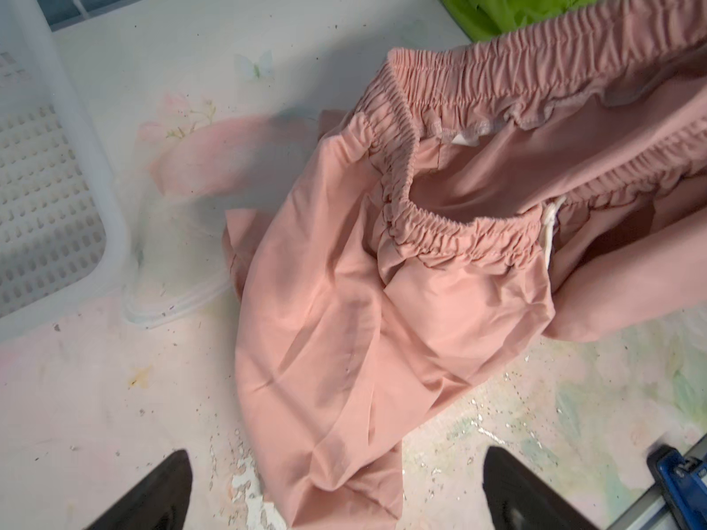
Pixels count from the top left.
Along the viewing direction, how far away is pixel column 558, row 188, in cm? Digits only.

17.7

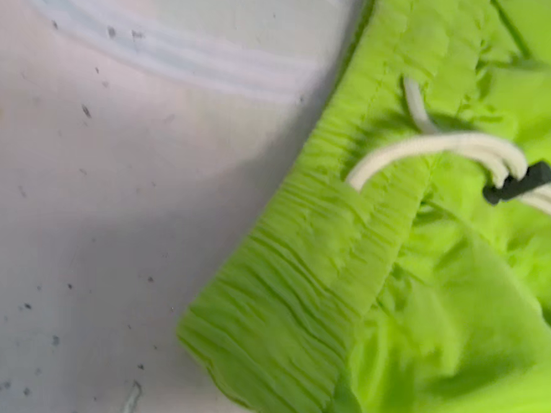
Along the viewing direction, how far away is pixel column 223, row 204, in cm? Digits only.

15.3

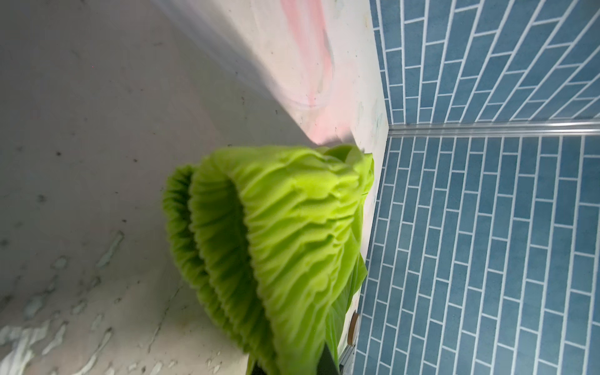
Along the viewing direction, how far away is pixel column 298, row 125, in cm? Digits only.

22.4

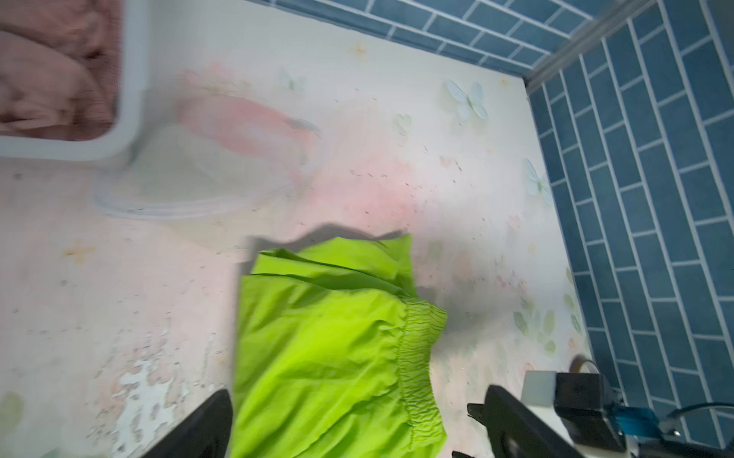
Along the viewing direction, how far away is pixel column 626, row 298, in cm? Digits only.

55.6

